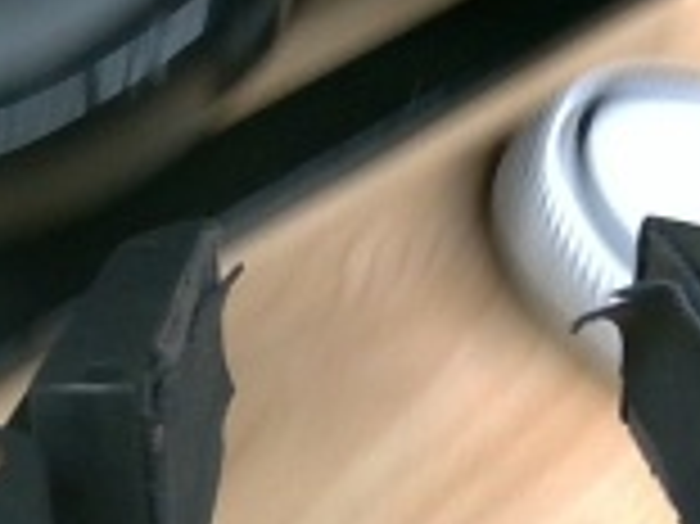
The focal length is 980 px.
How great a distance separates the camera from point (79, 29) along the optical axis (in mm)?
154

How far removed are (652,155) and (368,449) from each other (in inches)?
3.86

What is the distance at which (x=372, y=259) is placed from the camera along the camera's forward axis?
0.858ft

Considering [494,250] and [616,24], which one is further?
[616,24]

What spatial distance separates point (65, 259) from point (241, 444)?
0.062 meters

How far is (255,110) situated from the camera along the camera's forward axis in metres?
0.266

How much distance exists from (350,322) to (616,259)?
6.9cm

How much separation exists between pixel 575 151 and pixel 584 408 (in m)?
0.066

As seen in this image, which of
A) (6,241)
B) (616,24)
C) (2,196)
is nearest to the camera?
(2,196)

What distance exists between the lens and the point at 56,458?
7.8 centimetres

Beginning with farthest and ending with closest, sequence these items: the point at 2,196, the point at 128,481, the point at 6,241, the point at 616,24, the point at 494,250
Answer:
1. the point at 616,24
2. the point at 494,250
3. the point at 6,241
4. the point at 2,196
5. the point at 128,481

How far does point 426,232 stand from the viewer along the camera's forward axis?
10.54 inches

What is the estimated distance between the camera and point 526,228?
240mm

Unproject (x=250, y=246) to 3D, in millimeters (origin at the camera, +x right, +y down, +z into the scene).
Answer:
(-26, -4, 258)

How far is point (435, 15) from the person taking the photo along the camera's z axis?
289mm

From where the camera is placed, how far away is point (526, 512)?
236mm

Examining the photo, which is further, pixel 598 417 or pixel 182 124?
pixel 598 417

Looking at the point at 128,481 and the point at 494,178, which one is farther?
the point at 494,178

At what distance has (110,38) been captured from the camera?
0.154 m

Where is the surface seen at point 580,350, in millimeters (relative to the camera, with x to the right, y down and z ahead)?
(60, 23, 256)

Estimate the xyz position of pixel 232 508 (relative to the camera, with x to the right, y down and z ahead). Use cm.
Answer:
(-2.8, 5.8, 22.8)

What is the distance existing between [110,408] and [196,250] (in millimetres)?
29

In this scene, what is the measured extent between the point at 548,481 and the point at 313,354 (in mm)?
66
